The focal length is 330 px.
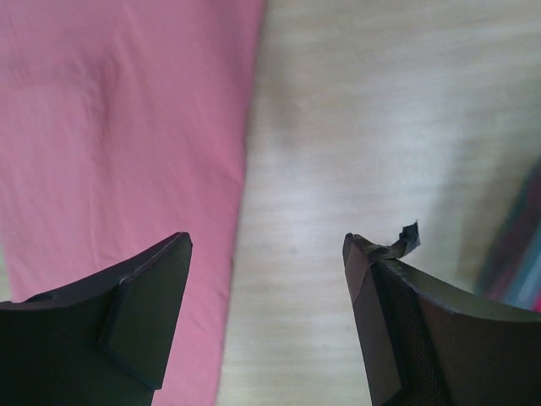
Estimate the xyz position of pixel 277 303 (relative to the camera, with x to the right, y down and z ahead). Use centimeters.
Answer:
(0.6, 9.9, 32.6)

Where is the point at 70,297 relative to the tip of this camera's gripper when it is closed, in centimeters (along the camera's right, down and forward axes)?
(-4.4, 0.4, -7.4)

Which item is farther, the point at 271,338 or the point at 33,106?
the point at 271,338

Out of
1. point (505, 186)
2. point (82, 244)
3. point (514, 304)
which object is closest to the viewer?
point (514, 304)

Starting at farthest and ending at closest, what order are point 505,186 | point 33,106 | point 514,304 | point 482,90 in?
point 33,106, point 505,186, point 482,90, point 514,304

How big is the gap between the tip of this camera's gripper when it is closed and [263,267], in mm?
169

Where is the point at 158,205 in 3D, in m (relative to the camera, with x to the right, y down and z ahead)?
(-0.104, 0.002, 0.303)

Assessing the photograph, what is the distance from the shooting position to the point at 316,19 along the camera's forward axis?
235 millimetres

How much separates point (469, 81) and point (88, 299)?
0.269m

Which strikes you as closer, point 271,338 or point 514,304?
point 514,304

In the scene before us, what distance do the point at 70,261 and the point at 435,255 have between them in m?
0.355

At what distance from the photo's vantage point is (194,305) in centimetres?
33.9

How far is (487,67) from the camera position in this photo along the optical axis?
0.761ft

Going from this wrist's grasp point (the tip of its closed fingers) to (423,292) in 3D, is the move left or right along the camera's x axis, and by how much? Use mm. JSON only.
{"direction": "right", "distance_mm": 42}

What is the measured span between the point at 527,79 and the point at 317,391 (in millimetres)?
347

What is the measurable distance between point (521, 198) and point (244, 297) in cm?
25.5

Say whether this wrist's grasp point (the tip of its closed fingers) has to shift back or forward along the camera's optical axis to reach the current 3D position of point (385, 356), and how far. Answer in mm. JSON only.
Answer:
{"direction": "back", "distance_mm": 50}

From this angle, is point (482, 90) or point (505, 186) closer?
point (482, 90)

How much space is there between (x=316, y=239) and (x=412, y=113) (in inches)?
5.08

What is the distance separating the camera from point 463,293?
0.086 m

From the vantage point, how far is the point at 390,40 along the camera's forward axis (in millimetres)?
233

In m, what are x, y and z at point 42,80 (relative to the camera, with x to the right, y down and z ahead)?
(-0.191, -0.102, 0.273)

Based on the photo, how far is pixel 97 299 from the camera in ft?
0.245

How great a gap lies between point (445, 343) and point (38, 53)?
33.5 centimetres

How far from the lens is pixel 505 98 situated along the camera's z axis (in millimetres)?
238

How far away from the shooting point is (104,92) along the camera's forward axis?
0.888 feet

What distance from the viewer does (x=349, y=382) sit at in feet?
1.152
